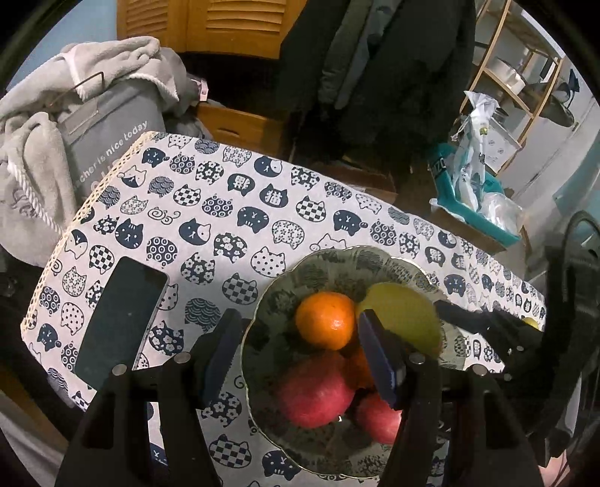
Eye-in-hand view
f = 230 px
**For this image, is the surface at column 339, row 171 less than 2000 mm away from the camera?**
Yes

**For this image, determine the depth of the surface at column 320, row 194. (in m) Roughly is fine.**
I'd estimate 0.31 m.

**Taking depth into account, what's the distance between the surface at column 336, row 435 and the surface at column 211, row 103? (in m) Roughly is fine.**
Somewhere around 0.92 m.

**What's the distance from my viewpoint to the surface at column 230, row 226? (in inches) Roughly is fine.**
I'd estimate 11 in.

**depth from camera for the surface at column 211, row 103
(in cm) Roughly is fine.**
About 64 cm.

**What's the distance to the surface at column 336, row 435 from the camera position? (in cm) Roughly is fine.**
Somewhere near 18 cm.

